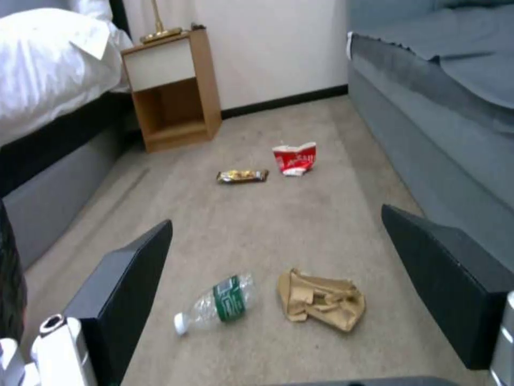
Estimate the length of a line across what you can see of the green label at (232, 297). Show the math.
Real size ≈ 5.6 cm
Endpoints: (215, 303), (242, 295)
Size in pixels = √((242 - 215)² + (303 - 295)²) = 28 px
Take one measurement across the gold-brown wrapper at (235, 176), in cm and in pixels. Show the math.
Real size ≈ 20.5 cm
Endpoints: (217, 177), (267, 176)
Size in pixels = √((267 - 217)² + (177 - 176)²) = 50 px
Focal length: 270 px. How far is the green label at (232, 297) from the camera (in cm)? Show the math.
Distance = focal length · real size / size in pixels = 270 · 5.6 / 28 = 54.0 cm
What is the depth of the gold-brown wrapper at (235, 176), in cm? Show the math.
Distance = focal length · real size / size in pixels = 270 · 20.5 / 50 = 110.7 cm
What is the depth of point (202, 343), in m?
0.53
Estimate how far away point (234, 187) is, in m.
1.02
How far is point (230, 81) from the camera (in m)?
1.70
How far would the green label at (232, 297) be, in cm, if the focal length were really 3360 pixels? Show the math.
Distance = focal length · real size / size in pixels = 3360 · 5.6 / 28 = 672.0 cm
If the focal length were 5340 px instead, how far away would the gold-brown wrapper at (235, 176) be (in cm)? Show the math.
Distance = focal length · real size / size in pixels = 5340 · 20.5 / 50 = 2189.4 cm
